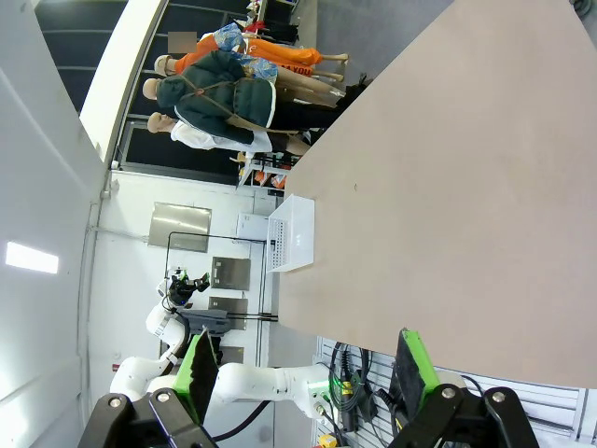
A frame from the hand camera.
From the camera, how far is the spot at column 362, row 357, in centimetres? 88.5
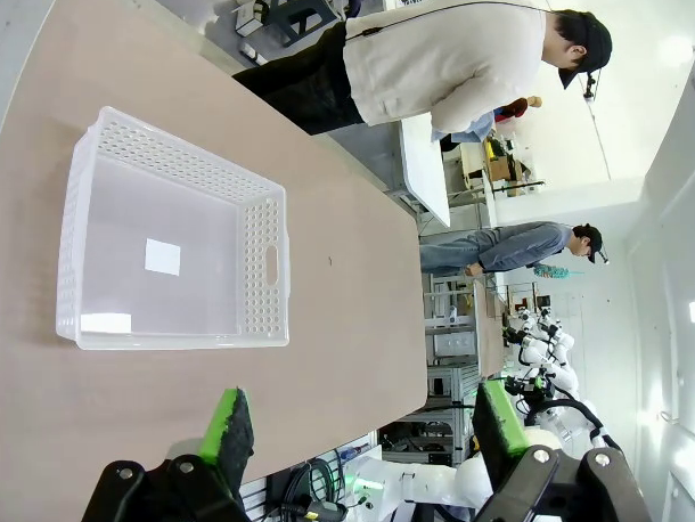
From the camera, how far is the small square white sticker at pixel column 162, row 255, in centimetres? 44.2
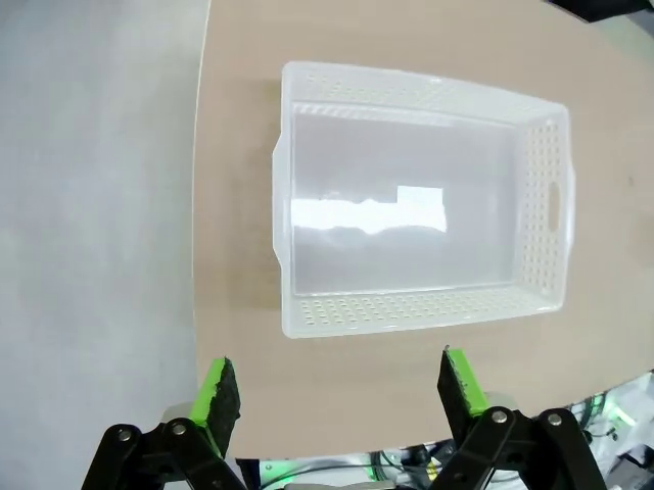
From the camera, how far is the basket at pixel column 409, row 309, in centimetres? 32.7
